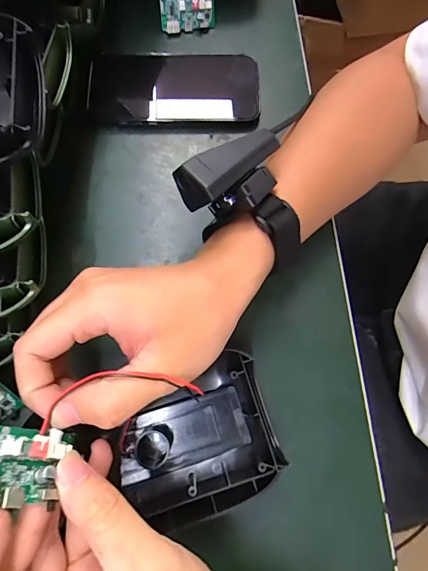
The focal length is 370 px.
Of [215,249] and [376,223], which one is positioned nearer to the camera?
[215,249]

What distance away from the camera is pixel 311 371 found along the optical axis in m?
0.30

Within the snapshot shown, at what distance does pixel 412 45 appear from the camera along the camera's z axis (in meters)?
0.28

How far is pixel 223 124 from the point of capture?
1.104 feet

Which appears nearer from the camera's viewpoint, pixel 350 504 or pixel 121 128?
pixel 350 504

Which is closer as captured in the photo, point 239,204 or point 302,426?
point 239,204

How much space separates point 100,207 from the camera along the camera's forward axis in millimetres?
316

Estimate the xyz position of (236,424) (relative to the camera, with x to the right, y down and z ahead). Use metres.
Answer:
(0.015, 0.096, 0.275)

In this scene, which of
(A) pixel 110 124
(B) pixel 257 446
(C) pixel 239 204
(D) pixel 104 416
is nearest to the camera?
(D) pixel 104 416

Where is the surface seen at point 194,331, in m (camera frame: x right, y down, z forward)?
(-0.011, 0.024, 0.203)

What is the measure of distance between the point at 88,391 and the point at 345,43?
0.71 meters

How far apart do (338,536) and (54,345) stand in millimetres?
226

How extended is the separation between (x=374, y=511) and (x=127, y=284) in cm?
23.1

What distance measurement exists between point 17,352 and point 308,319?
210mm

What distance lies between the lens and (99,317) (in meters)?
0.18

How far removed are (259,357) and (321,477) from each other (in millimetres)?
90

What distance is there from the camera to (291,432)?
28.7 centimetres

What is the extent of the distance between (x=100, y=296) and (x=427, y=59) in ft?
0.95

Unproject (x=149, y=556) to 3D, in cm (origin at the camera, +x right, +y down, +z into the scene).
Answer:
(-2.8, 11.2, 16.8)

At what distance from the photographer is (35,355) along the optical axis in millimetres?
185

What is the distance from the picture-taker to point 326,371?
0.30 metres

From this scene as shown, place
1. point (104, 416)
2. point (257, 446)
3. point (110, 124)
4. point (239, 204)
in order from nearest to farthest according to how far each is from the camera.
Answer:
1. point (104, 416)
2. point (239, 204)
3. point (257, 446)
4. point (110, 124)

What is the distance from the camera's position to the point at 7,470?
165 mm
